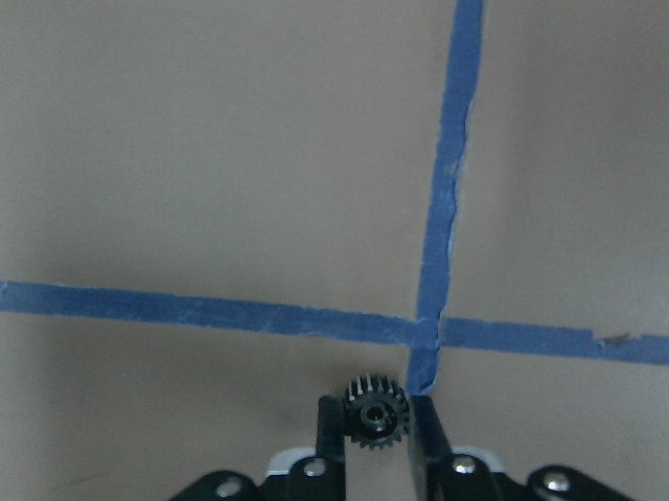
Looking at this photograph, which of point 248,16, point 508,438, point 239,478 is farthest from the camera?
point 508,438

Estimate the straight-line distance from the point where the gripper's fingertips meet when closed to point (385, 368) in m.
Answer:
0.02

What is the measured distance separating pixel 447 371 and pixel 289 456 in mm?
66

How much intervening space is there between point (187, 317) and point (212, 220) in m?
0.03

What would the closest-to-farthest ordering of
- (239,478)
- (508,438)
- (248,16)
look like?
(239,478) < (248,16) < (508,438)

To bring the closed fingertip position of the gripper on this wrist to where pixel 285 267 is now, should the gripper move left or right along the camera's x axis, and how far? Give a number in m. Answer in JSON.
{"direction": "left", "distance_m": 0.029}

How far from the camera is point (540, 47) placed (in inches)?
5.78

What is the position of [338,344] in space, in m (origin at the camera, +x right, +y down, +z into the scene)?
(0.000, 0.031, 0.160)

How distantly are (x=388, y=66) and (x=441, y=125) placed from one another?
24mm

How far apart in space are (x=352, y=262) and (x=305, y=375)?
4.1cm

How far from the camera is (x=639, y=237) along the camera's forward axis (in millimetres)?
156

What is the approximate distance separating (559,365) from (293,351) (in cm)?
8.9

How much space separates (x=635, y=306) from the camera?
159 mm

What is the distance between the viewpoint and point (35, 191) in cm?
15.1

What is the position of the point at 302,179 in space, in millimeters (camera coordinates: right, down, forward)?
(-11, -23, 152)

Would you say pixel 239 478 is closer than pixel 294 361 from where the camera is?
Yes

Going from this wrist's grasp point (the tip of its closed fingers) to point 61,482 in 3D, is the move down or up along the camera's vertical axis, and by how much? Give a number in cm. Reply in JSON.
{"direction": "down", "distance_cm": 2.2}

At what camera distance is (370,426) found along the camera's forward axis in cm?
14.8

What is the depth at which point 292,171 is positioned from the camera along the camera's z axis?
0.496 ft

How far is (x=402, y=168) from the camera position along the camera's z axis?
15.2 cm

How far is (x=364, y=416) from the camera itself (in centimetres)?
14.8

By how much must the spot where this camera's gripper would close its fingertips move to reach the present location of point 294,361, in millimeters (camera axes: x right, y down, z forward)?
(-27, -21, 0)

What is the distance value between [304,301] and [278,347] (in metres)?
0.02

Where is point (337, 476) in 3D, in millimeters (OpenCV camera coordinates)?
(0, 50, 109)

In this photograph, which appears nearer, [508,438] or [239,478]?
[239,478]

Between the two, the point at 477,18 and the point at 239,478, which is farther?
the point at 477,18

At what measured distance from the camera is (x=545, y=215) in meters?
0.15
